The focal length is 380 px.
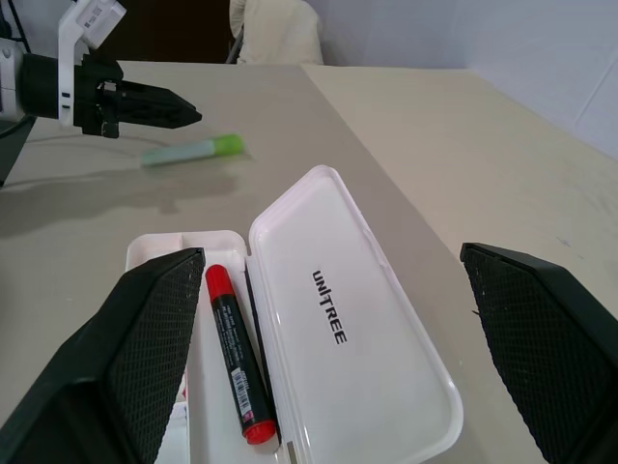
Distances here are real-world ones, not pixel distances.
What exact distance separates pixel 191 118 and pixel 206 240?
4.73 inches

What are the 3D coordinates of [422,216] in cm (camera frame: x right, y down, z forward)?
(12.1, -1.5, 39.3)

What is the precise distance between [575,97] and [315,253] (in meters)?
0.575

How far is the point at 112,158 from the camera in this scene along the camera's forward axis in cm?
40.8

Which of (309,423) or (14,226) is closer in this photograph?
(309,423)

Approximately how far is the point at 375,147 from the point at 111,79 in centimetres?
31.2

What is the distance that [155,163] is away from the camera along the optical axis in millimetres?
407

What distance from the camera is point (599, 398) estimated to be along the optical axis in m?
0.059

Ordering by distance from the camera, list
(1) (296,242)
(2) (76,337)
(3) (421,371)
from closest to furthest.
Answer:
(2) (76,337), (3) (421,371), (1) (296,242)

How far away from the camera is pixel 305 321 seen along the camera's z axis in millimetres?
237

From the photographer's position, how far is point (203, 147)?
0.428 m

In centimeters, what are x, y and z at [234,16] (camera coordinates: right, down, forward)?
(-24.3, -73.8, 130.9)

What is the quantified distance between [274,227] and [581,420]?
0.251 m

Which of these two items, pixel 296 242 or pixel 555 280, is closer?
pixel 555 280

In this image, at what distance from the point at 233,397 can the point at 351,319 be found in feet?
0.287

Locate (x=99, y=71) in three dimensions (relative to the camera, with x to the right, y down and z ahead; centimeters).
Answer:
(-16.7, -13.0, 30.9)

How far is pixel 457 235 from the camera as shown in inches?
14.72

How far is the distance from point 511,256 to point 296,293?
0.180 m

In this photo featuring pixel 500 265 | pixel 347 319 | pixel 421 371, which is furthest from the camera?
pixel 347 319

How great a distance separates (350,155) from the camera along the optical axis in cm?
47.4

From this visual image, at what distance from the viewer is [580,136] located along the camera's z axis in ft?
1.927

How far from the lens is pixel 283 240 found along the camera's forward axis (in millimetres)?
286

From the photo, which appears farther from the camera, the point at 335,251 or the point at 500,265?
the point at 335,251
